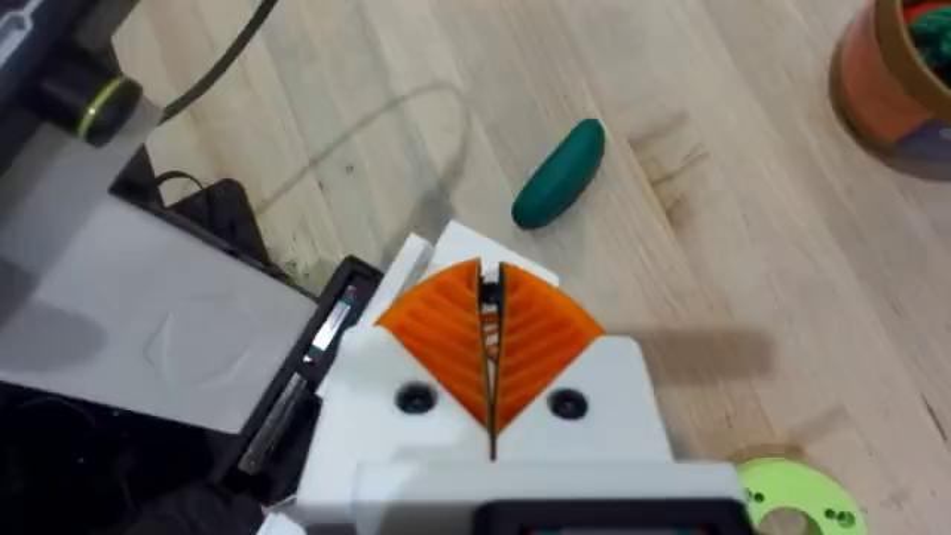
Determine whether the dark green vegetable is narrower than 0.8 inches. Reply YES or NO.
Answer: NO
length the dark green vegetable please
Use inches.
Answer: 4
